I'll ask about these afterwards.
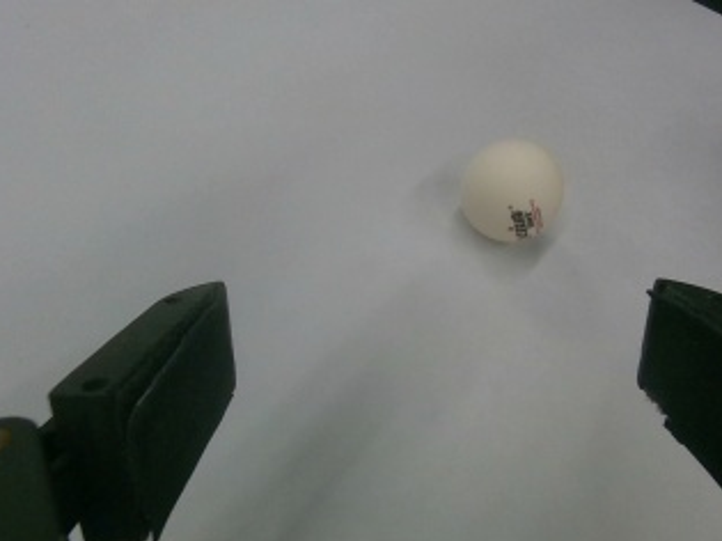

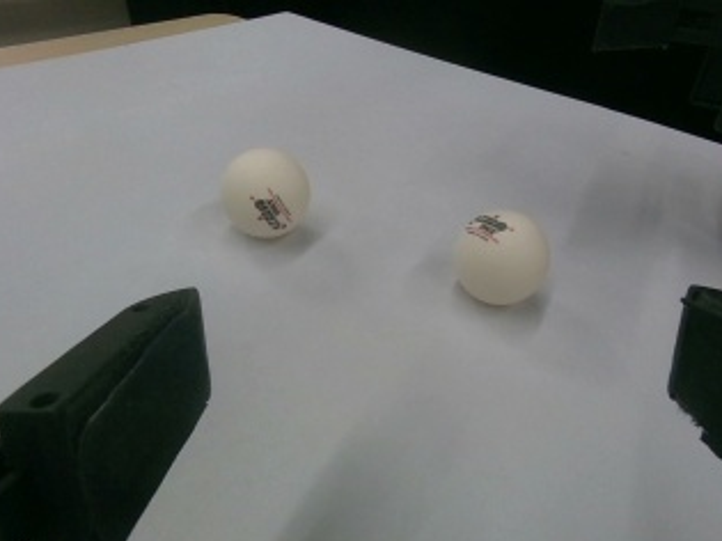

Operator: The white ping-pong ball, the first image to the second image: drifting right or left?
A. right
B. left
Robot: B
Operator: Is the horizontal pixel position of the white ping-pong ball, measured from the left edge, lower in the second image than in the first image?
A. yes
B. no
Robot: A
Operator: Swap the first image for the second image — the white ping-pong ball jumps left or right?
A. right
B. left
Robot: B
